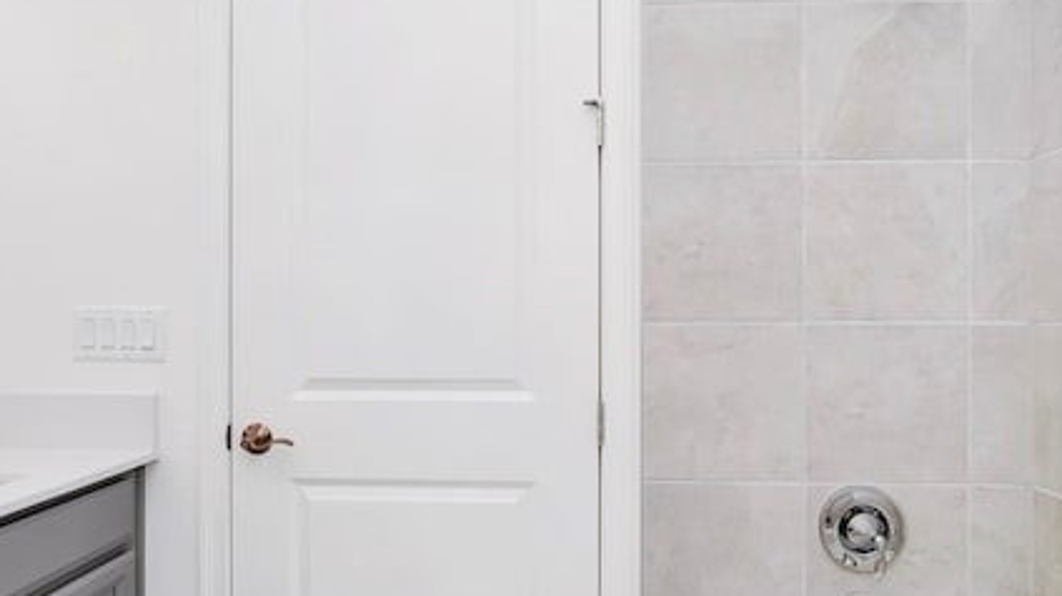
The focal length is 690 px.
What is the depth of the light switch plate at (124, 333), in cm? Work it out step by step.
Endpoints: (72, 336), (165, 336)
True size ≈ 19.7 cm
Apparent size = 165 - 72 = 93 px
Distance from the camera = focal length × true size / apparent size = 690 × 19.7 / 93 = 146.2 cm
